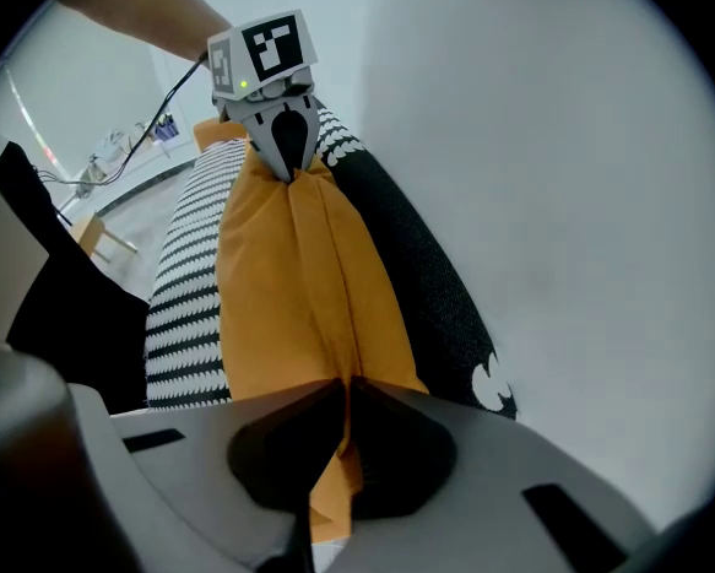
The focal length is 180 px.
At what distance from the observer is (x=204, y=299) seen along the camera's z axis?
0.38 meters

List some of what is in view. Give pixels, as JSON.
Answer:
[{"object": "cushion", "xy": [291, 287]}, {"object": "white wall", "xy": [547, 152]}]

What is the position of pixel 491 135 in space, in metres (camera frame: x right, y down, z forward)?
(0.115, -0.127, 0.110)

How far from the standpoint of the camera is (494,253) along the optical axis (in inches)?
5.84

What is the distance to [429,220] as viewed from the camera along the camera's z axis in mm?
217

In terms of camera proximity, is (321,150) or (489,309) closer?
(489,309)

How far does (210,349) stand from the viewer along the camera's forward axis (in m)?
0.34

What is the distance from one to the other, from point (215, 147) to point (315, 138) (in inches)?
43.22

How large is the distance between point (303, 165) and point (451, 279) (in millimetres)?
239

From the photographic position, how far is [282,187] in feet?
0.68

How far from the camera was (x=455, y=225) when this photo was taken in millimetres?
184

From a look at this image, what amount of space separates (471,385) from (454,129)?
248mm

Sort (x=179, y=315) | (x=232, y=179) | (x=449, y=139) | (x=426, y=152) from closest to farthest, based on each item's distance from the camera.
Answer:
(x=449, y=139), (x=426, y=152), (x=179, y=315), (x=232, y=179)

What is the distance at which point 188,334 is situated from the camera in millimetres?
337

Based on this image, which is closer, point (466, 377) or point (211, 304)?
point (466, 377)

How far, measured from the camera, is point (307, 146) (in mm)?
208

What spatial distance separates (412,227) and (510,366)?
0.614ft

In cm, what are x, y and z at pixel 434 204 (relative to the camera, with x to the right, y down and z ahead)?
(9.4, -9.9, 20.3)
